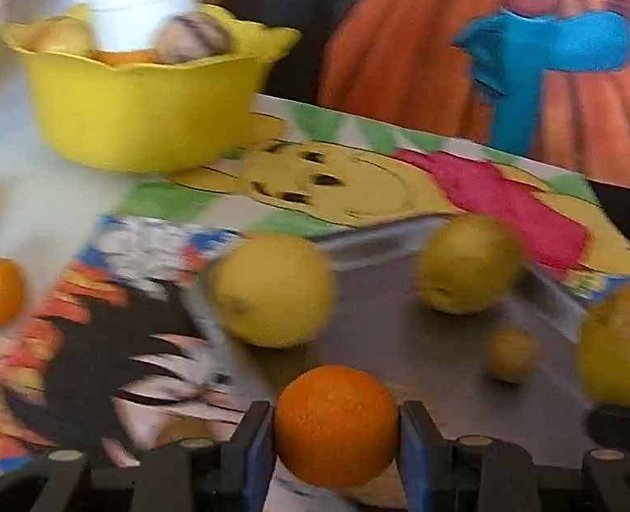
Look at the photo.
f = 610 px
Which of pixel (259, 175) and pixel (294, 322) is at the front, depth-wise?
Pixel (294, 322)
Is pixel (9, 194) more remote from the camera than pixel (546, 346)? (Y/N)
Y
Answer this for the image: pixel (314, 309) closer to the camera than pixel (189, 240)? (Y/N)
Y
Tell me if pixel (498, 371) is beyond 63cm from the camera. (Y/N)
N
